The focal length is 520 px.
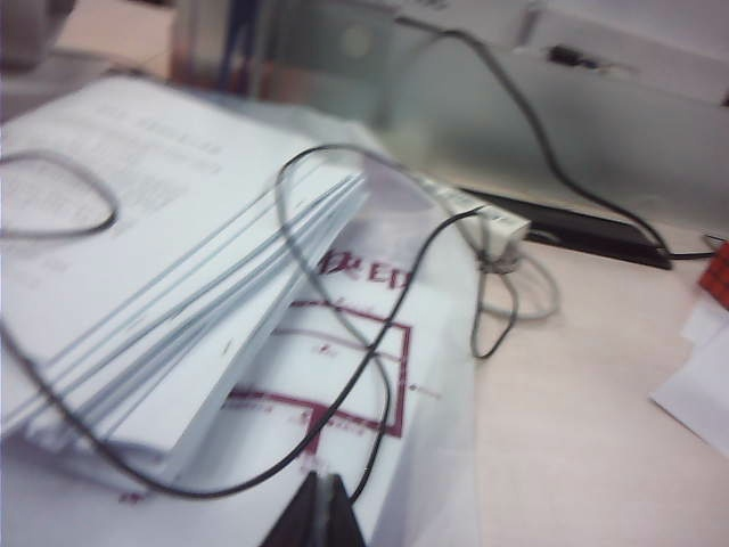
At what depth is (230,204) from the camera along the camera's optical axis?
33.6 cm

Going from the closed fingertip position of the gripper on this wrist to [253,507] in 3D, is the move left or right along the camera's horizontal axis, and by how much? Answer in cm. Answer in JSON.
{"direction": "left", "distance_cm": 4.3}

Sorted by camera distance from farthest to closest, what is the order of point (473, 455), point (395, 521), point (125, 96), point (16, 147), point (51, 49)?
point (51, 49) > point (125, 96) > point (16, 147) > point (473, 455) > point (395, 521)

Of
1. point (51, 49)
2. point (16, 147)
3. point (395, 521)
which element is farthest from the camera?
point (51, 49)

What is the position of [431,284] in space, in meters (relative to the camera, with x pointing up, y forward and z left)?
(-0.007, 0.408, -0.045)

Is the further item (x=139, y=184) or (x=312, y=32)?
(x=312, y=32)

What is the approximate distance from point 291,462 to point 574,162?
1.959ft

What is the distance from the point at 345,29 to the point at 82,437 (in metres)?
0.543

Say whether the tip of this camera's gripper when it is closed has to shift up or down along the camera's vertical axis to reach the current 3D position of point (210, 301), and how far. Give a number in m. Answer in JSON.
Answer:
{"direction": "up", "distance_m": 0.024}

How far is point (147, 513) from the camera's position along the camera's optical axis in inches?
8.33

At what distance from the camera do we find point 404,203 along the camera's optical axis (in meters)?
0.471

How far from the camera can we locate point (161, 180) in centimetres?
34.1

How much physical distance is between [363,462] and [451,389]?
0.300 ft

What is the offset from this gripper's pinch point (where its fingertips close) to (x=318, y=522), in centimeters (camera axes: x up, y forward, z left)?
(-0.7, -0.1, 0.1)

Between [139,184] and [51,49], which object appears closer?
[139,184]

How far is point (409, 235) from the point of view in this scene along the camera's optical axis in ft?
1.470

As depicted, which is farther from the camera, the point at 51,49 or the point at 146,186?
the point at 51,49

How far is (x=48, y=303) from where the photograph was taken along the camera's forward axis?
0.234 meters

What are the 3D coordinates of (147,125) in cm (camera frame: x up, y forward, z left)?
(11.5, 40.2, 17.5)

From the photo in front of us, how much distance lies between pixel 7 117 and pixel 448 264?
427mm

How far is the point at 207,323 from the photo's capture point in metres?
0.261

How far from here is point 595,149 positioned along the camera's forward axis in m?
0.689

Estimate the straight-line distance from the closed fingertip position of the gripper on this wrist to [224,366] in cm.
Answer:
16.0

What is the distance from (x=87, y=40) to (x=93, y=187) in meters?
0.635

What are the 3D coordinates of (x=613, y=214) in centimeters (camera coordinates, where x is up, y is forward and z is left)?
(8.3, 71.7, -33.0)

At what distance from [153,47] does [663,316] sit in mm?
837

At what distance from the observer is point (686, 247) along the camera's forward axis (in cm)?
67.9
